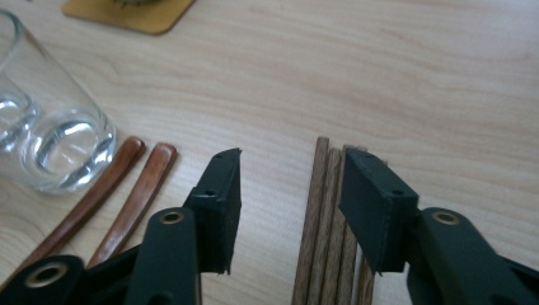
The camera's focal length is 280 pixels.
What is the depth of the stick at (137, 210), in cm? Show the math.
Actual span ≈ 1.3 cm
Edge pixels: (125, 203), (144, 214)
Apparent span = √((144 - 125)² + (214 - 203)²) = 22 px
Depth = focal length × actual span / apparent span = 280 × 1.3 / 22 = 16.5 cm
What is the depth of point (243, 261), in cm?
14.6
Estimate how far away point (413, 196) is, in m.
0.069
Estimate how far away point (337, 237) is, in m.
0.141
